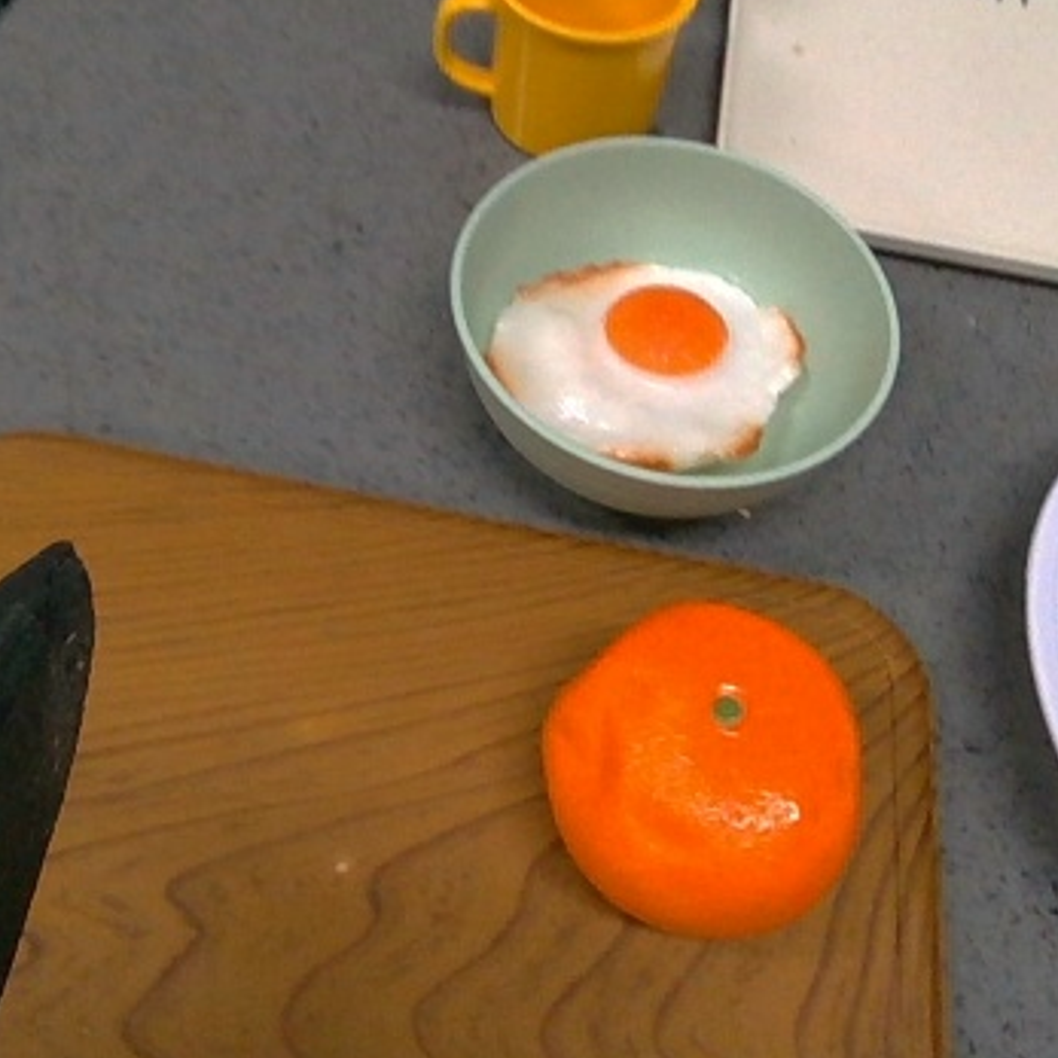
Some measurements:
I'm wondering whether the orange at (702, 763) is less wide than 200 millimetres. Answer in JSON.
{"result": true}
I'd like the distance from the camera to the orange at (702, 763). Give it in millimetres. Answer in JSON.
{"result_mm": 266}
